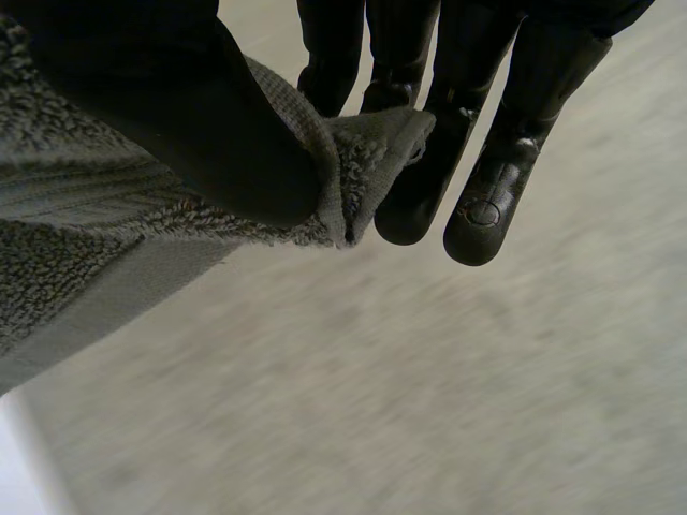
Input: how far is pixel (558, 337) from pixel (596, 423) in real life
Tell me briefly.
Output: Straight line: 111 millimeters.
Input: distance from camera to pixel (663, 445)? Answer in a sentence.
Output: It's 518 millimeters away.
Input: Camera distance of pixel (674, 200)? Tell me briefly.
Output: Somewhere near 606 millimeters.
Input: Pixel (558, 337) — depth? Answer in a sentence.
Output: That's 549 millimeters.
Input: What is the distance between the camera and pixel (163, 399)? Answer in a sentence.
Output: The camera is 513 millimeters from pixel (163, 399).
Input: the depth at pixel (364, 340)? Tell me briefly.
Output: Close to 540 millimeters.
Input: Say the depth of pixel (596, 423). Tell me briefly.
Output: Around 523 millimeters.
Input: the depth at pixel (400, 430)? Answer in a sentence.
Output: It's 513 millimeters away.
